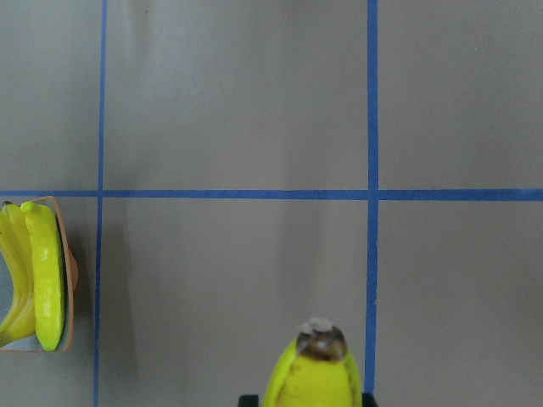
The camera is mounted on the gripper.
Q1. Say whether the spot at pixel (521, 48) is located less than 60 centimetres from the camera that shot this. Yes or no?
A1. yes

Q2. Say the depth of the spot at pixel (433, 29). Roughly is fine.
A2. 36 centimetres

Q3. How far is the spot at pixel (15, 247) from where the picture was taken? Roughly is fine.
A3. 56 centimetres

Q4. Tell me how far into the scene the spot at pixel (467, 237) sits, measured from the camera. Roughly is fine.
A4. 34 centimetres

